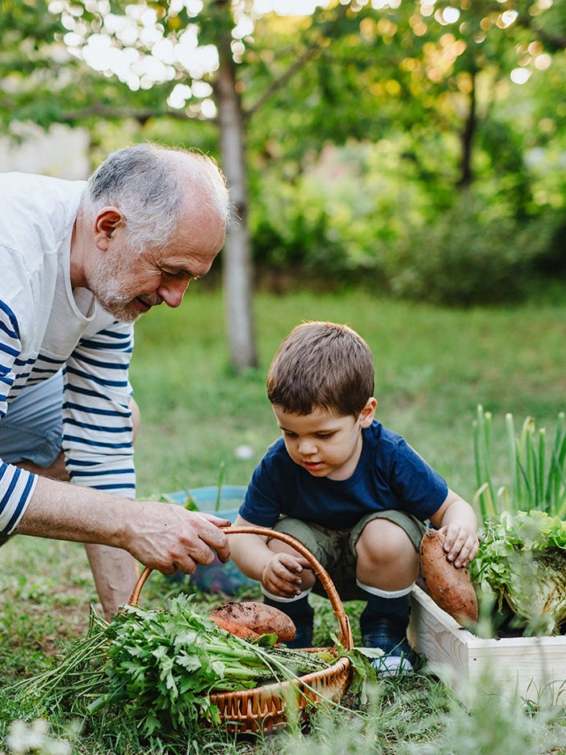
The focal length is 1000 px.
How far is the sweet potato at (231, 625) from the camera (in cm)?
236.1
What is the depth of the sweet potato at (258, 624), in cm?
240.8
